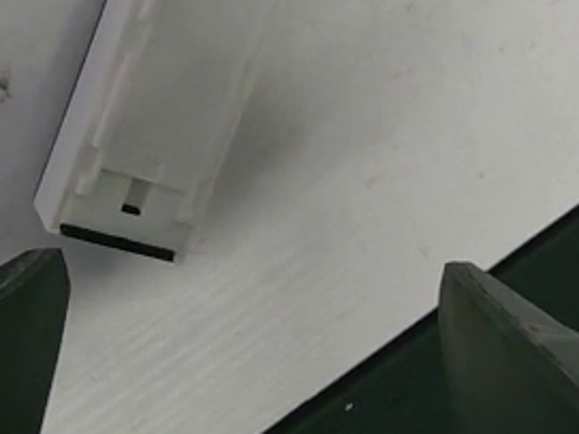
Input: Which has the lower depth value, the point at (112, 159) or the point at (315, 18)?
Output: the point at (112, 159)
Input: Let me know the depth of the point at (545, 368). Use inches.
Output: 3.7 in
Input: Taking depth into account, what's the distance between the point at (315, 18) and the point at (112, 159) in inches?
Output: 2.4 in
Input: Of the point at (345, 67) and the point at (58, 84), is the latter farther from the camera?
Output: no
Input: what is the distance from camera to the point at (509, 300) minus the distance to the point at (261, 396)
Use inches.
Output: -4.0 in
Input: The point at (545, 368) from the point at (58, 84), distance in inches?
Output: 4.6 in
